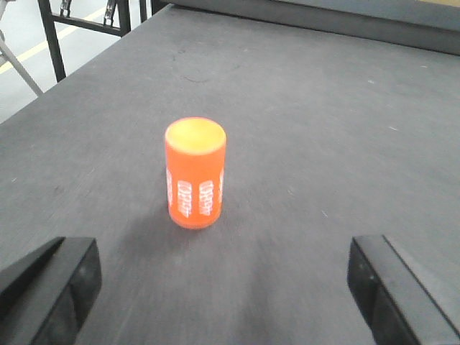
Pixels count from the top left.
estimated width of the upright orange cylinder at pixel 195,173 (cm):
4.4
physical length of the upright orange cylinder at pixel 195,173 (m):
0.091
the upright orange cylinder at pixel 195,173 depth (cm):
25.5
